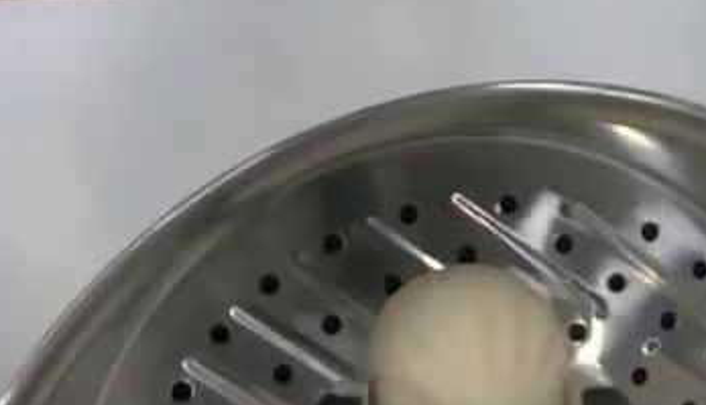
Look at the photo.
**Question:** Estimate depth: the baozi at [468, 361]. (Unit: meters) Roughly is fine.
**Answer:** 0.22m.

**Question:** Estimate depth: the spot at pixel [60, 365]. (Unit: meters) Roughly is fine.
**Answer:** 0.16m.

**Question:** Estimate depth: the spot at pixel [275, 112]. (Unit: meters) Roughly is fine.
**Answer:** 0.38m.

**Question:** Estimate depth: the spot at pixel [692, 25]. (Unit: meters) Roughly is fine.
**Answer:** 0.39m.

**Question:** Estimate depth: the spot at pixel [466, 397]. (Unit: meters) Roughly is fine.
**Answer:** 0.22m.

